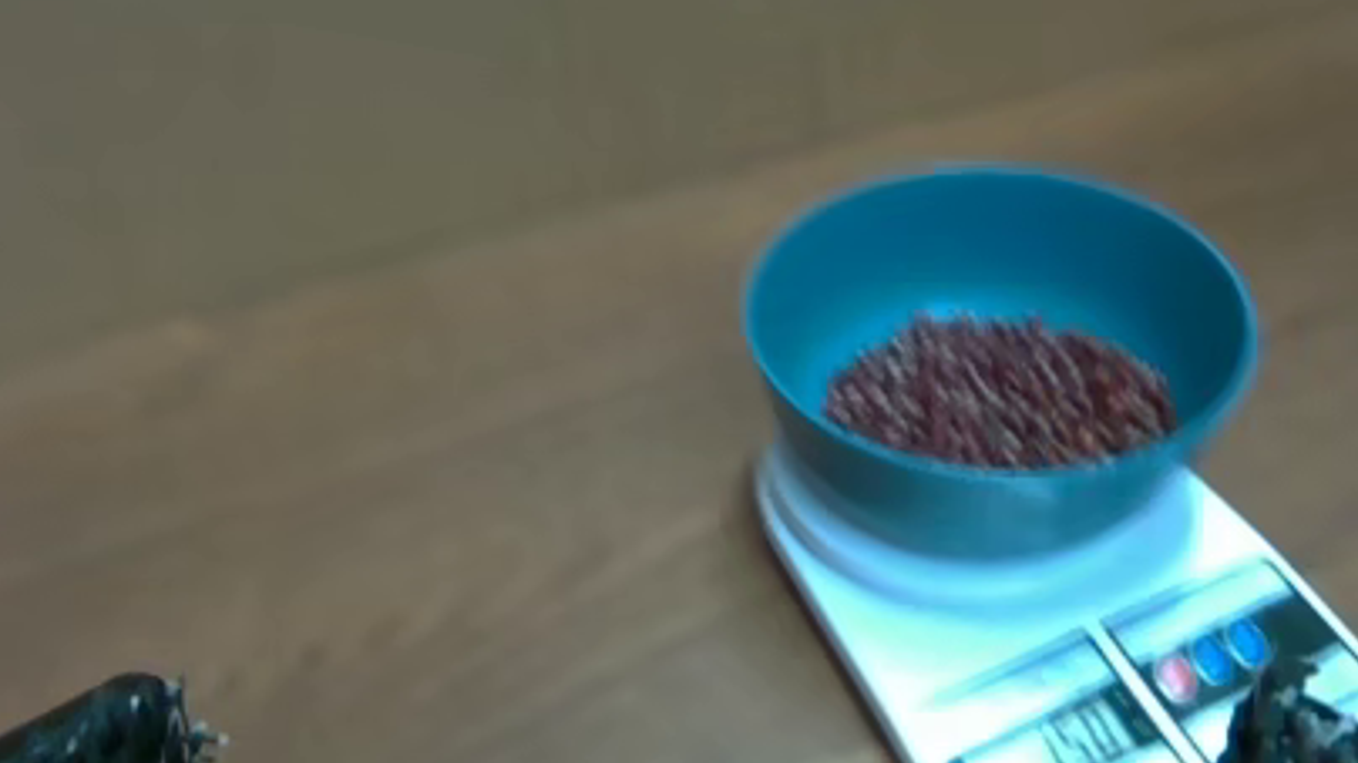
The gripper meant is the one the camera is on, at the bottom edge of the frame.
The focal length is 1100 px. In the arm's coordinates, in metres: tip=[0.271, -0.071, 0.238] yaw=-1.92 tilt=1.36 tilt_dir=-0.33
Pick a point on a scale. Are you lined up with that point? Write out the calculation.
Scale: pixel (1073, 660)
Where the gripper would land if lowered vertically: below the image
Gap right in the image ~ 0.100 m
Gap up in the image ~ 0.164 m
Image right, in the arm's axes = (cos(yaw), sin(yaw)) = (cos(-1.92), sin(-1.92)) = (-0.342, -0.940)
Image up, in the arm's axes = (-sin(yaw), cos(yaw)) = (0.940, -0.342)
Move = gap right * image right + gap up * image up = 0.100 * (-0.342, -0.940) + 0.164 * (0.940, -0.342) = (0.120, -0.150) m
Goal = tip + move = (0.271, -0.071) + (0.120, -0.150) = (0.391, -0.221) m
Distance to move = sqrt(0.120**2 + (-0.150)**2) = 0.192 m
Lined up (within 0.02 m)? 0.192 >= 0.02, so no
